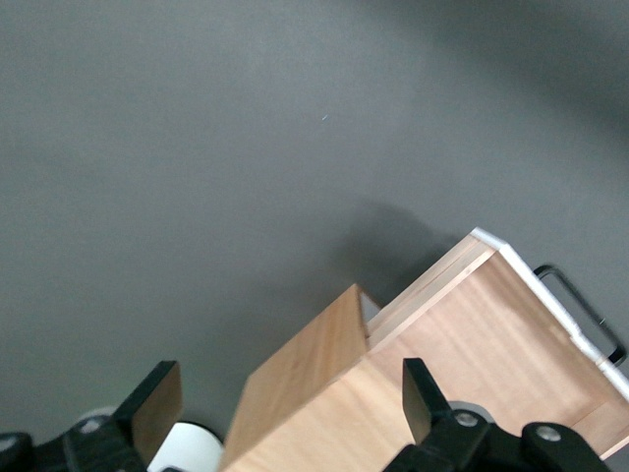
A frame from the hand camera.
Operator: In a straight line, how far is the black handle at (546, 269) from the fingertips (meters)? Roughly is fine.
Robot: The black handle at (546, 269) is 0.39 meters away.
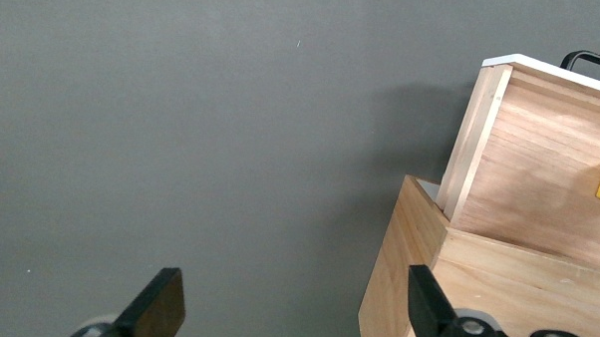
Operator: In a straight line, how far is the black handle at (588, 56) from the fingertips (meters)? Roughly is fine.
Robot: The black handle at (588, 56) is 0.43 meters away.
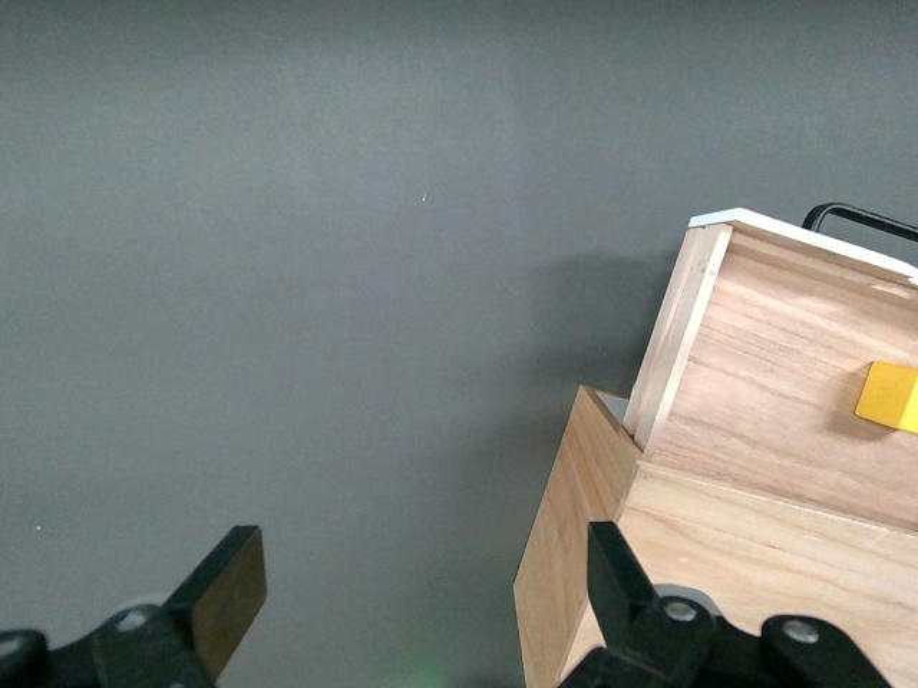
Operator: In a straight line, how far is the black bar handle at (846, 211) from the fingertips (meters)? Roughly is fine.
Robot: The black bar handle at (846, 211) is 0.43 meters away.
